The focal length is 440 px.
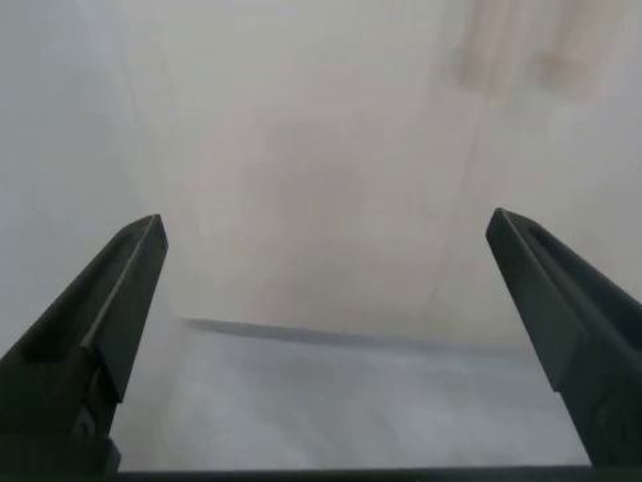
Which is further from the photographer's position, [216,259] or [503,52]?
[216,259]

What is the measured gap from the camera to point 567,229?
56.3 centimetres

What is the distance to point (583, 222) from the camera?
55.5 cm

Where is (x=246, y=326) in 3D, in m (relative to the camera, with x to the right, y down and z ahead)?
(-0.134, 0.151, 0.770)

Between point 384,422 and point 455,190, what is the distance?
15.30 inches

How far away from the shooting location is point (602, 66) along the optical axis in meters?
0.428

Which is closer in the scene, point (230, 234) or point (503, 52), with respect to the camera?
point (503, 52)

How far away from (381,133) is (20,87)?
32.7 centimetres

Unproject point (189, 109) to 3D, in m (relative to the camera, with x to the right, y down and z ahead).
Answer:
(-0.139, -0.137, 0.453)

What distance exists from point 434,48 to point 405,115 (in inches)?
2.69

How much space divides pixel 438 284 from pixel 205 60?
16.22 inches

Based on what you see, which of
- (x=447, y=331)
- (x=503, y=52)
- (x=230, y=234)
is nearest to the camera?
(x=503, y=52)

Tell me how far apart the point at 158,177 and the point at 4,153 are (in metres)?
0.209

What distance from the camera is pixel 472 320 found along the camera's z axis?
677 millimetres

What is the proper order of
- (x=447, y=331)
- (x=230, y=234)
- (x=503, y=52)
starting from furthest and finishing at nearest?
1. (x=447, y=331)
2. (x=230, y=234)
3. (x=503, y=52)

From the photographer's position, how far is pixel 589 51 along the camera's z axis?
1.373 feet

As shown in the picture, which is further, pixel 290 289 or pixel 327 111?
pixel 290 289

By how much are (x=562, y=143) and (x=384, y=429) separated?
47.3cm

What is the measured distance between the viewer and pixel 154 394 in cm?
58.1

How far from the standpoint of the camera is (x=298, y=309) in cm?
65.4

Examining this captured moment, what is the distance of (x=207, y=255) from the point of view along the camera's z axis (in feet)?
1.918

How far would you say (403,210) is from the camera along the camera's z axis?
540 mm

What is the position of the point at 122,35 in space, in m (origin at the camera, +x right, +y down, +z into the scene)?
(-0.189, -0.194, 0.406)
